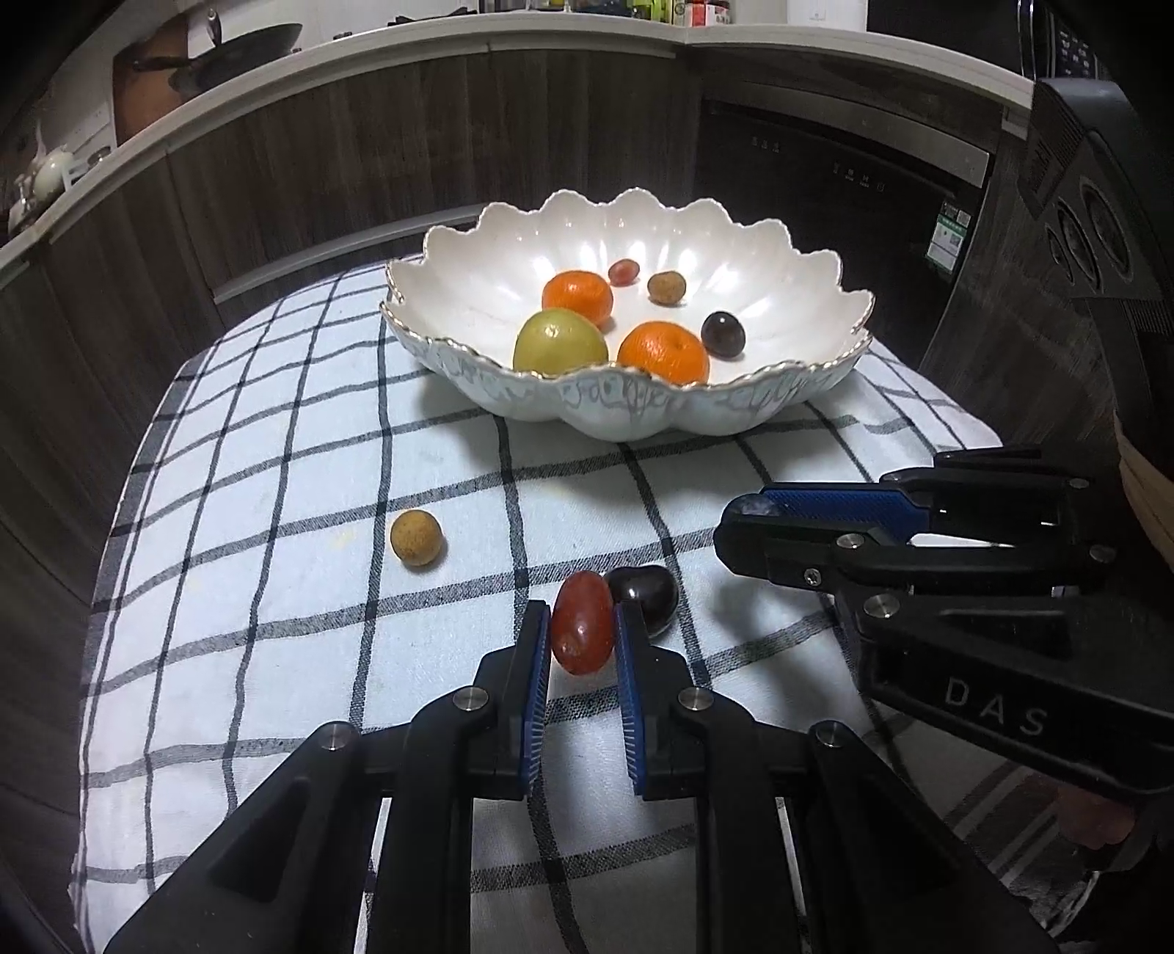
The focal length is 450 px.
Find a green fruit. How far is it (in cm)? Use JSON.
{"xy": [556, 339], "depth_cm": 19.7}
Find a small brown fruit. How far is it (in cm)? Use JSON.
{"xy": [417, 538], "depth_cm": 16.8}
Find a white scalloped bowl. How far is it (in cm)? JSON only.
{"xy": [458, 306], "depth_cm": 27.0}
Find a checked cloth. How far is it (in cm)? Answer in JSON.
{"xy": [258, 610], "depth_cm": 15.9}
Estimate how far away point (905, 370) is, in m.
0.267
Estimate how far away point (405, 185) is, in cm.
61.5
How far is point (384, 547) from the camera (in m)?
0.184
